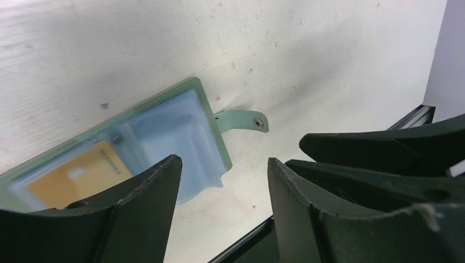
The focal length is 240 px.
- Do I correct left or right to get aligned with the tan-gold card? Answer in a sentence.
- Relative to my fingers, the tan-gold card is on my left.
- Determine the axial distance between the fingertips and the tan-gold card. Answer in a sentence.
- Ignoring sideways offset, the tan-gold card is ahead of the fingertips along the tool axis by 0.007 m.
